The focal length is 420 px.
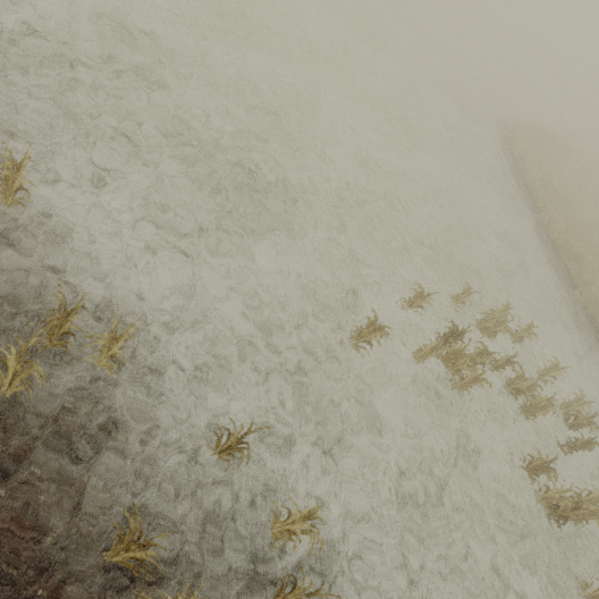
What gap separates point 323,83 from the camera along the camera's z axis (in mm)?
10548

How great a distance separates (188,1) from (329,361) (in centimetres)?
801

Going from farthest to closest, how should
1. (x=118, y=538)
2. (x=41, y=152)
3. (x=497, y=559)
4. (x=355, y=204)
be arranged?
1. (x=355, y=204)
2. (x=497, y=559)
3. (x=41, y=152)
4. (x=118, y=538)

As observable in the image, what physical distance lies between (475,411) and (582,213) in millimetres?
13862

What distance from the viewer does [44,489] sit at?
318 centimetres

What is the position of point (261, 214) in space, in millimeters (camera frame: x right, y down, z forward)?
(-577, -1303, 6462)

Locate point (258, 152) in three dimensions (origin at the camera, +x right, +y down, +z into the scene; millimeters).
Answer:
(-701, -2554, 7296)

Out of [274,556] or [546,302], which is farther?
[546,302]

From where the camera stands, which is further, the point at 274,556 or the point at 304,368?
the point at 304,368

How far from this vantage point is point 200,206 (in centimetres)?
576

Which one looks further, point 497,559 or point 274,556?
point 497,559

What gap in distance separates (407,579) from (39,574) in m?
3.65

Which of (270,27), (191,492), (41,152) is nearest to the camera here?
(191,492)

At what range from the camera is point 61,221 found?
4.40 m

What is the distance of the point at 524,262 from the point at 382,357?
7.66 metres

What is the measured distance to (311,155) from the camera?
8.36 m

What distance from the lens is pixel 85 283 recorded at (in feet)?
13.8

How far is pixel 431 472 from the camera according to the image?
5.79 m

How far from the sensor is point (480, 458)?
657 centimetres

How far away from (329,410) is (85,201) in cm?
372

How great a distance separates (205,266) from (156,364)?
151 cm

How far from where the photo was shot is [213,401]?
4.39 meters

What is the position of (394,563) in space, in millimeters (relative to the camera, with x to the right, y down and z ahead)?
(1056, 2906, 4710)
